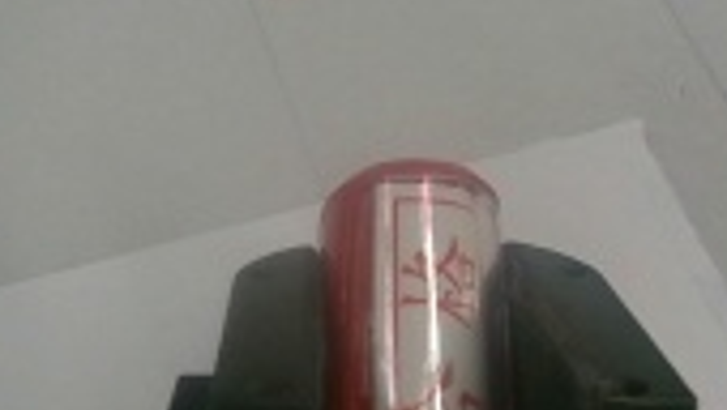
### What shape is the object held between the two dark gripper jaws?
A cylinder with a rounded end

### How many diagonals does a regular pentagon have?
Five diagonals

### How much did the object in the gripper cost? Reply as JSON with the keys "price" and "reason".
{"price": null, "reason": "The photo does not show what the object cost, so I can't tell."}

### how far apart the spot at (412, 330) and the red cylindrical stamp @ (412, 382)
0.5 cm

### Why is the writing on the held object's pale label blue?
The writing on the label isn't blue, it is red.

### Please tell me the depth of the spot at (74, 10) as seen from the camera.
20.7 cm

